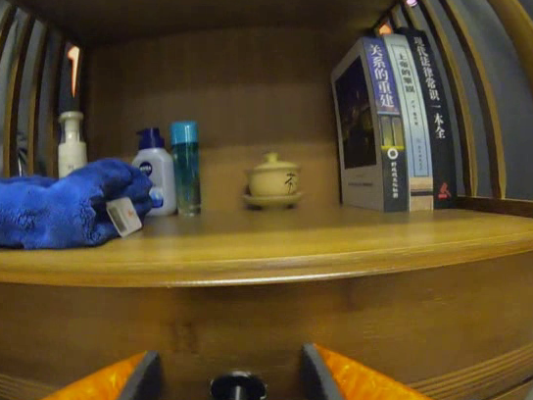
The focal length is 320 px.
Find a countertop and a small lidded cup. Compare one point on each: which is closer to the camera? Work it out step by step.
Countertop: at (281, 251), depth ≈ 17.3 cm
Small lidded cup: at (272, 179), depth ≈ 41.4 cm
Comparison: 17.3 < 41.4
Closer: countertop
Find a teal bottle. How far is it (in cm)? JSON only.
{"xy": [185, 167], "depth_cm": 42.6}
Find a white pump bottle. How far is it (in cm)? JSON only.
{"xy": [72, 143], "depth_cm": 41.2}
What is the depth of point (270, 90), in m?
0.481
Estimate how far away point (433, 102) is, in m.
0.296
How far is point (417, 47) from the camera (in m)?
0.287
